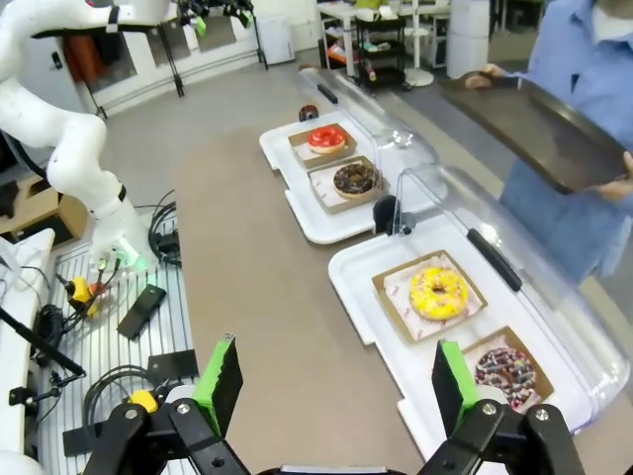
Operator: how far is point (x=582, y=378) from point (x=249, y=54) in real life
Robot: 429.4 cm
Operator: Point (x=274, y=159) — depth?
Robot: 84.4 cm
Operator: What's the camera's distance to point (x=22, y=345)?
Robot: 66.9 cm
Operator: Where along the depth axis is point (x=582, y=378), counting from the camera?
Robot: 27.4 cm
